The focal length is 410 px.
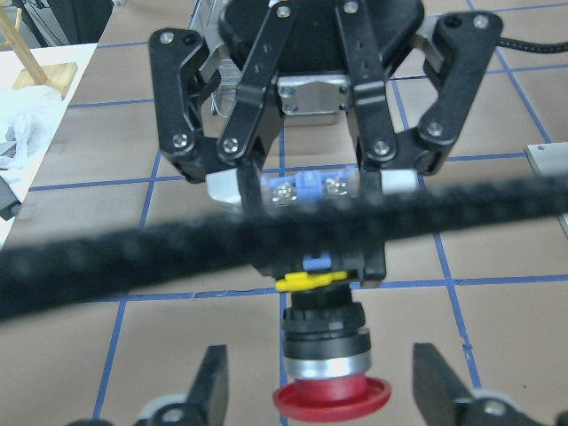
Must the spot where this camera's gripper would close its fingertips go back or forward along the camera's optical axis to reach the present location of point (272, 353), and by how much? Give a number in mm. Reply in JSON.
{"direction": "forward", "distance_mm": 389}

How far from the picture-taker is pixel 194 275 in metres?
0.14

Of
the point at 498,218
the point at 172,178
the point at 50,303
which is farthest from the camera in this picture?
the point at 172,178

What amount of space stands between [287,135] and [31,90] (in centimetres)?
64.4

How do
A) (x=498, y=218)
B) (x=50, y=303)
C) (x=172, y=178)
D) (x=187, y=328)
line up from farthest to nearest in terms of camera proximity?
(x=172, y=178) → (x=187, y=328) → (x=498, y=218) → (x=50, y=303)

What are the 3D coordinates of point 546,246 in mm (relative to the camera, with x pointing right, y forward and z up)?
(387, 612, -47)

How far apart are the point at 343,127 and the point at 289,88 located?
66.0 centimetres

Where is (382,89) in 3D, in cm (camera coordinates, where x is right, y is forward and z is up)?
(3.5, 14.9, 4.5)

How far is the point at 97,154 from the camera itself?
0.81 metres

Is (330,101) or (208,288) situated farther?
(208,288)

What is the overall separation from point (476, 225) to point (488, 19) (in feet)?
0.26

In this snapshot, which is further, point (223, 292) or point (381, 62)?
point (223, 292)

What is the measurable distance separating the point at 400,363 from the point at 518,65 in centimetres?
70.3

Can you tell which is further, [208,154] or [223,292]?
[223,292]

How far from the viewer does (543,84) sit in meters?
0.83

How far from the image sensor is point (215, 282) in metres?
0.62

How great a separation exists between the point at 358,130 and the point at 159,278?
0.09 m

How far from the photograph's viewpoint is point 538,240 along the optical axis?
0.62 metres

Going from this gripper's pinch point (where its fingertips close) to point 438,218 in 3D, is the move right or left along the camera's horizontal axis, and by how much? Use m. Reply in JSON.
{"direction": "right", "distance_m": 0.038}

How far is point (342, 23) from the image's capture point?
0.16 metres

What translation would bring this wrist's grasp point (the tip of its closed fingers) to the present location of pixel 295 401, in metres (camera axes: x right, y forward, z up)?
(-0.009, 0.002, -0.016)

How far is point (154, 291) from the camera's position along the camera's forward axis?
0.62 meters

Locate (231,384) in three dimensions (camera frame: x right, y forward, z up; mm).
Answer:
(-71, 529, -219)

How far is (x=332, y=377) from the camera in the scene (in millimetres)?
155

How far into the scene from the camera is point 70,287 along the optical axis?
12.2cm

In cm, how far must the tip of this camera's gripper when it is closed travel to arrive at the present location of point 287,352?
1.3

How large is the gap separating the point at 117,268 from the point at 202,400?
4.9 cm
